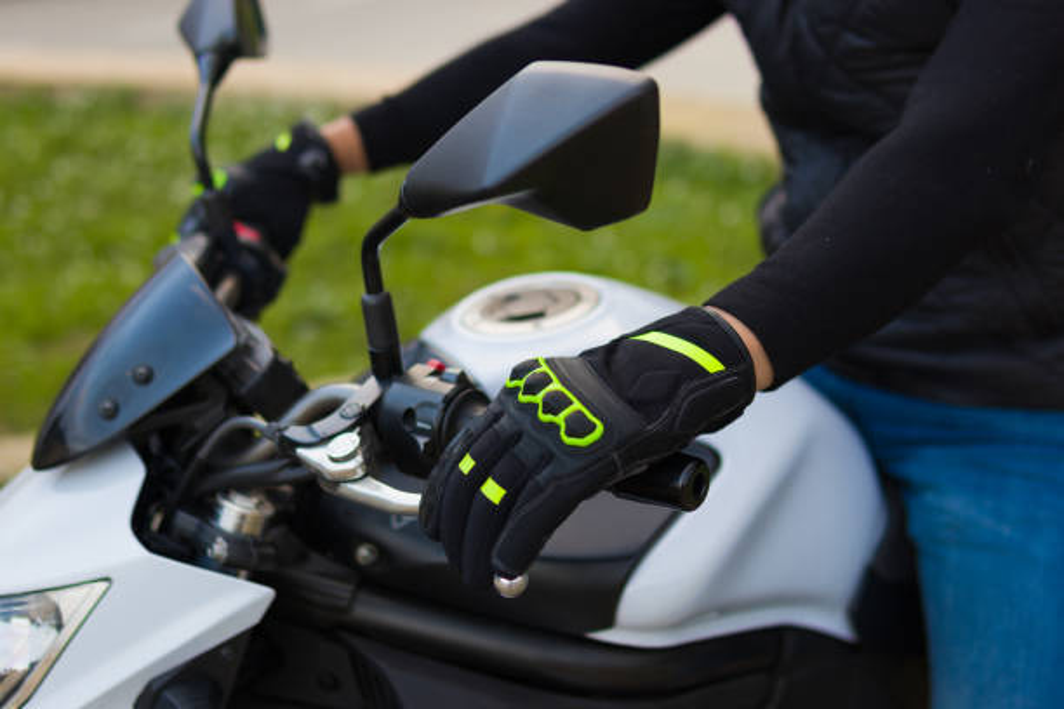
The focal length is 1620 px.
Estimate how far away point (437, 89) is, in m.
1.34
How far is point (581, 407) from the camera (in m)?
0.89
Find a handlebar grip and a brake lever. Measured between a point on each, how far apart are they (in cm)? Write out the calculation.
Handlebar grip: at (670, 483), depth: about 90.8 cm
Brake lever: at (372, 490), depth: about 95.2 cm
Gap across the image: about 17.1 cm
Depth gap = 95.2 - 90.8 = 4.4 cm
Straight-line distance = sqrt(gap across the image^2 + depth gap^2) = sqrt(17.1^2 + 4.4^2) = 17.7 cm
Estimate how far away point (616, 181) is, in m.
0.87
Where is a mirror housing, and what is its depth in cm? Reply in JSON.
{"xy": [548, 148], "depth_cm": 83.9}
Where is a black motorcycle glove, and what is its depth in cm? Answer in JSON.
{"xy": [578, 437], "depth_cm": 88.5}
